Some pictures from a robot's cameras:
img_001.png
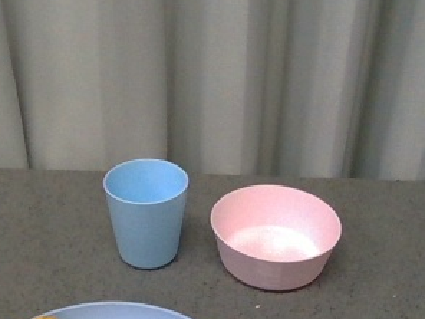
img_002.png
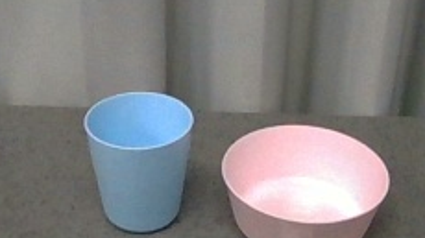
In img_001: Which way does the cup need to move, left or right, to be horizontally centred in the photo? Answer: right
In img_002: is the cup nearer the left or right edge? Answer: left
